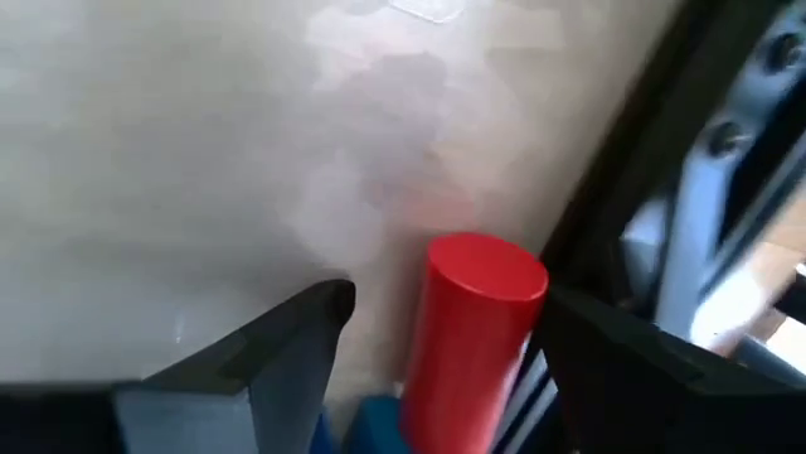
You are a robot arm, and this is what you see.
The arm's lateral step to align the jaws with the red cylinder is 6 mm to the right.
